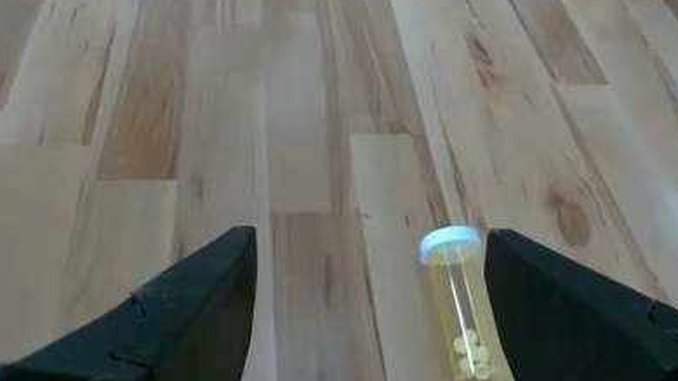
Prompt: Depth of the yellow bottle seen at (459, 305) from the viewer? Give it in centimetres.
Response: 25.2 centimetres.

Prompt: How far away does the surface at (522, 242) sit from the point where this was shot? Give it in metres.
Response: 0.100 metres.

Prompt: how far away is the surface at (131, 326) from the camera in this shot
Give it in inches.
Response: 2.6 inches.

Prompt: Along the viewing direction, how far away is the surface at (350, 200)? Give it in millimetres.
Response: 277 millimetres.

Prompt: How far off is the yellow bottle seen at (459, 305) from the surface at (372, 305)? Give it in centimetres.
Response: 3.9 centimetres.

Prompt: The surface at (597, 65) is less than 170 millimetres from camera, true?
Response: No.

